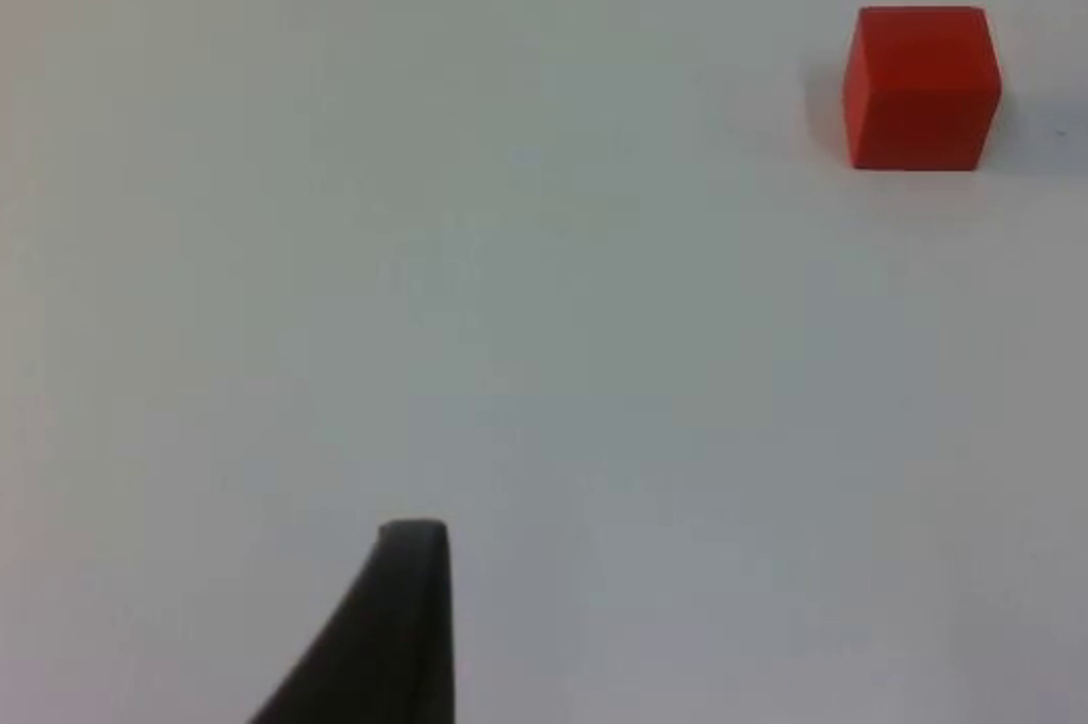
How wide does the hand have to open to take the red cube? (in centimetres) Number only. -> 6.2
